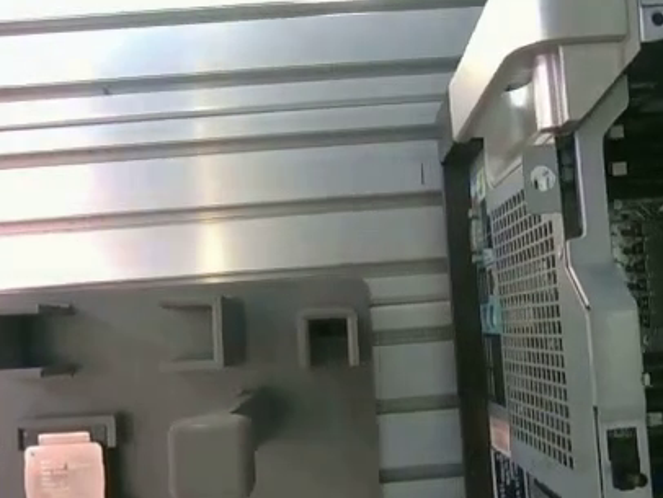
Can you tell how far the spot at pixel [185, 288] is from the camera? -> 37.3 centimeters
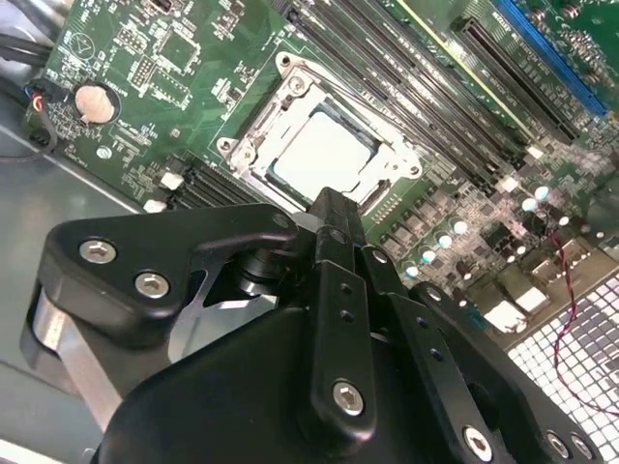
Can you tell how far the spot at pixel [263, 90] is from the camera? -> 20.4 centimeters
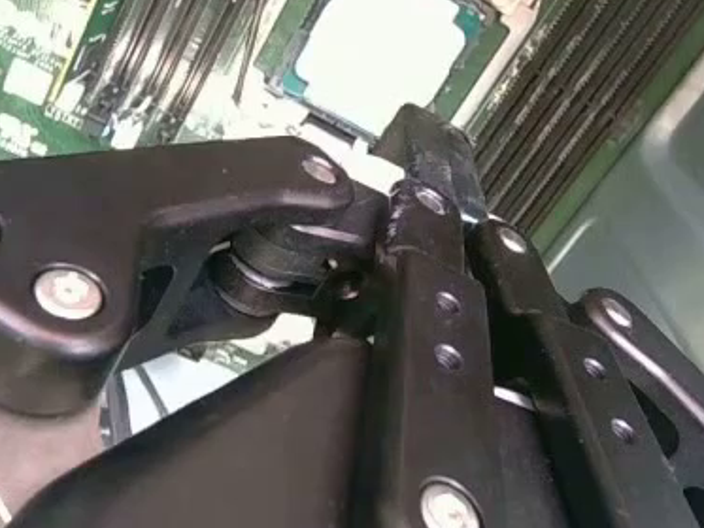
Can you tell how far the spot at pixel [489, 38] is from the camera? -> 23.4 centimeters
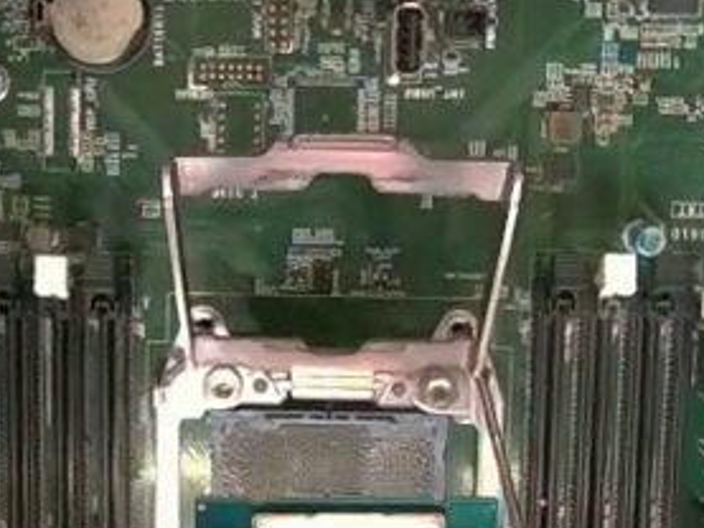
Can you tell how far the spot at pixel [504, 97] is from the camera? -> 22.0 centimeters
